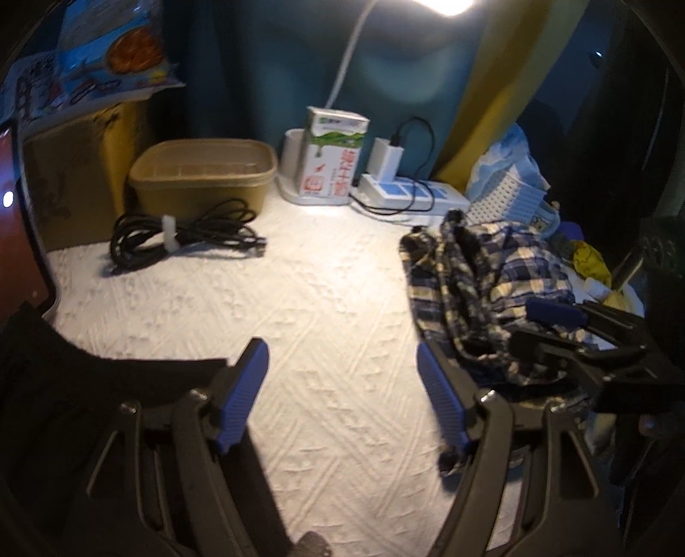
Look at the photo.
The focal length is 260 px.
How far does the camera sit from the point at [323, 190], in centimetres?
About 32.1 centimetres.

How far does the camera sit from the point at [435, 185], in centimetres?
About 41.3 centimetres.

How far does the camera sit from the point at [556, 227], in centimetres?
About 42.2 centimetres.

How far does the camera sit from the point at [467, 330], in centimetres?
About 20.4 centimetres.

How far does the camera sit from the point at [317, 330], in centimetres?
About 20.9 centimetres.

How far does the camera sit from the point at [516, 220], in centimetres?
About 36.6 centimetres.

